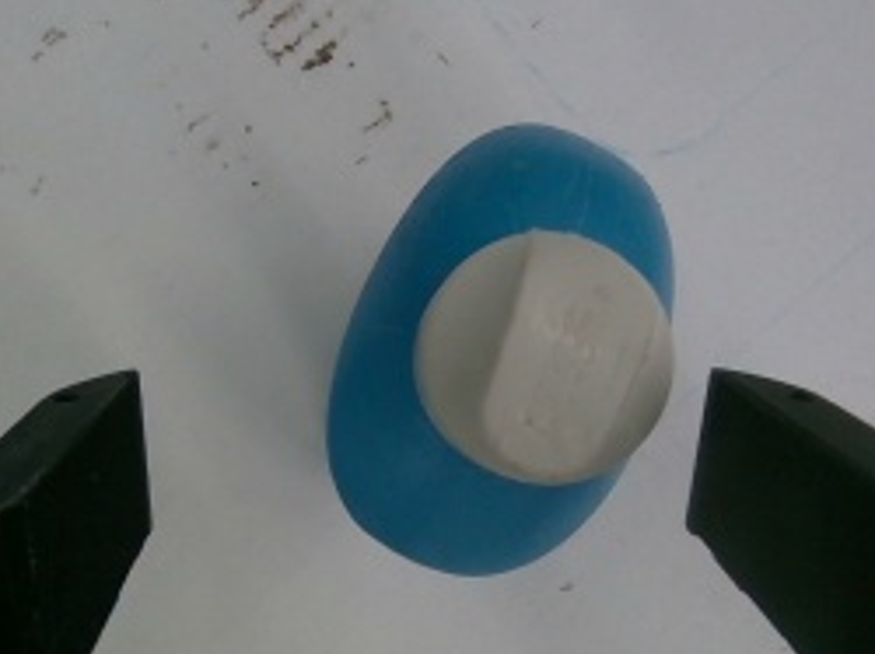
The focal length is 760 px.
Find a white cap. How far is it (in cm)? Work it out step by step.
Pixel: (544, 333)
Endpoints: (418, 358), (670, 358)
Apparent size = 670 − 418 = 252 px
Physical size ≈ 3.2 cm
Distance from the camera = focal length × physical size ÷ apparent size = 760 × 3.2 ÷ 252 = 9.7 cm
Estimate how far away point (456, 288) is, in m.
0.100
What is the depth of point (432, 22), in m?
0.293
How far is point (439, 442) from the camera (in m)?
0.116
